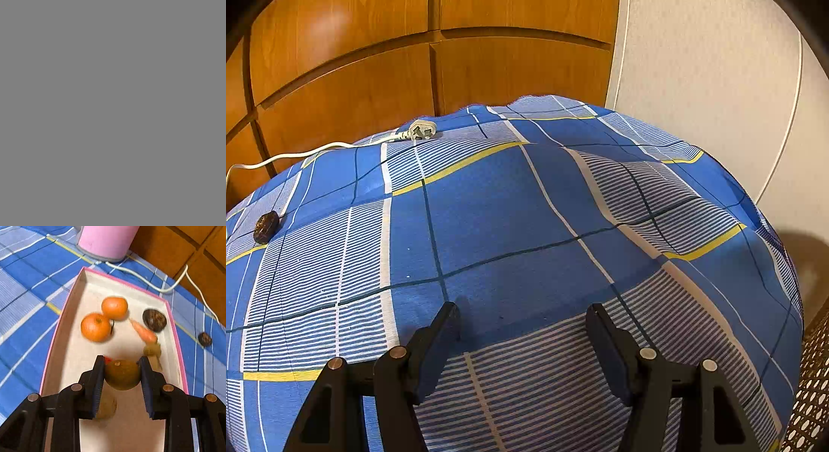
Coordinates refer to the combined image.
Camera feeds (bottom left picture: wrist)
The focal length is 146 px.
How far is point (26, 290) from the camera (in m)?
0.20
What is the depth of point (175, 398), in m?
0.06
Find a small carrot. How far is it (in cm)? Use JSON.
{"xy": [144, 333], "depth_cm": 23.3}
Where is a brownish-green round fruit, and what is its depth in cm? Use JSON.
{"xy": [122, 375], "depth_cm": 9.8}
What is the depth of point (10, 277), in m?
0.20
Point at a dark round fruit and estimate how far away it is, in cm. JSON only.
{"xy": [154, 320], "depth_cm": 25.3}
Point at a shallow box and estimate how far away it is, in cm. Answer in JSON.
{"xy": [62, 322], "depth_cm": 17.7}
